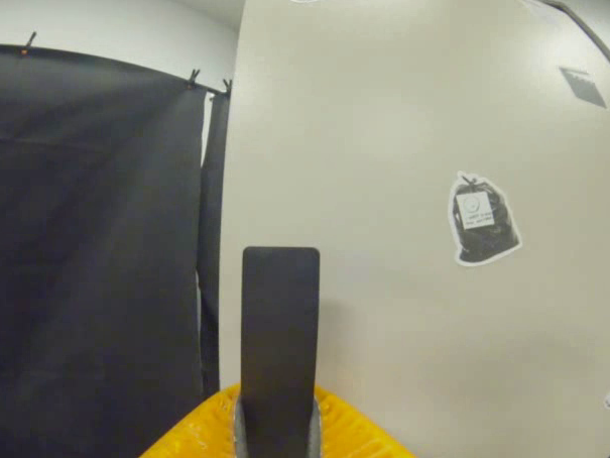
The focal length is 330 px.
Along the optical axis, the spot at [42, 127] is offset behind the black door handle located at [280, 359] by 37.2 centimeters.
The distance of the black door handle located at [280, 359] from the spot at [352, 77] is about 17.4 centimeters.
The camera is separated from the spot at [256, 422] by 10.3 centimeters.
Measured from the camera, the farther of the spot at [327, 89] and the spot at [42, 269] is the spot at [42, 269].
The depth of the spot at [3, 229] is 41.2 centimeters.
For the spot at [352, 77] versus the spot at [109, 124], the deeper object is the spot at [109, 124].
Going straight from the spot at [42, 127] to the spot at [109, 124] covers 16.8 centimeters.
